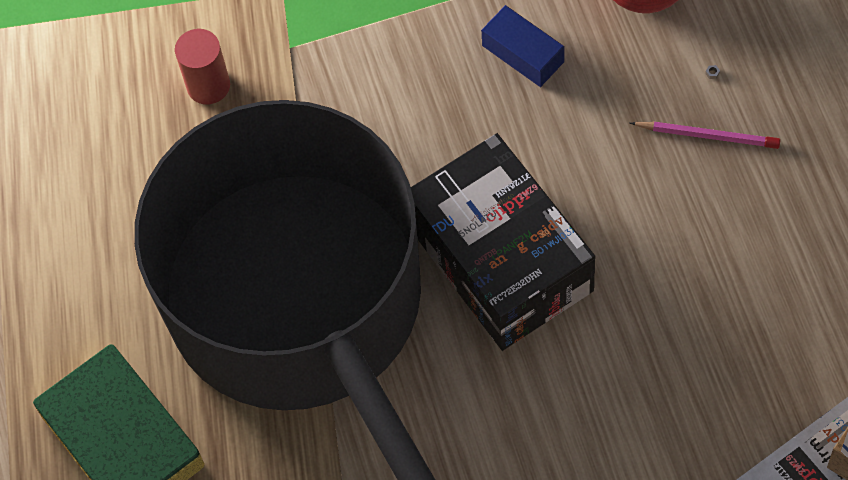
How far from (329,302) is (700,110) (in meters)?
0.327

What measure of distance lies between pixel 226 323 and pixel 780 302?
41.3 cm

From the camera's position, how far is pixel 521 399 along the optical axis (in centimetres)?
156.8

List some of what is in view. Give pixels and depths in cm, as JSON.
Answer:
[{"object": "box", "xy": [501, 241], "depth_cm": 155.2}, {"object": "cylinder", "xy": [202, 66], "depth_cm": 163.5}]

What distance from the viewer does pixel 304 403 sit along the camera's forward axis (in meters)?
1.562

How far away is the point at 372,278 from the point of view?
5.283 feet

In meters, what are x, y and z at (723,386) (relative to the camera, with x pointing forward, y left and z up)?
(1.564, -0.219, -0.107)

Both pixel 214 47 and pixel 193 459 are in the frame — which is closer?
pixel 193 459

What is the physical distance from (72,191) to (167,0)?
1136 millimetres

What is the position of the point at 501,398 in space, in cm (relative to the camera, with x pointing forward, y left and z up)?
(157.0, -5.7, -11.6)

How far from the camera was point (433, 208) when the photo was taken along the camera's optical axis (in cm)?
156.6

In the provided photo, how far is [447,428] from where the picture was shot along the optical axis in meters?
1.562

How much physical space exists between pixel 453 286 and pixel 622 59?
0.235 m

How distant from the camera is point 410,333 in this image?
1.593 meters

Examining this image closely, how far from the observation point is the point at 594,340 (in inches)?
62.40

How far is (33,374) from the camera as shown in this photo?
62.89 inches

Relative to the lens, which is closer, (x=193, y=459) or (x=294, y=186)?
(x=193, y=459)
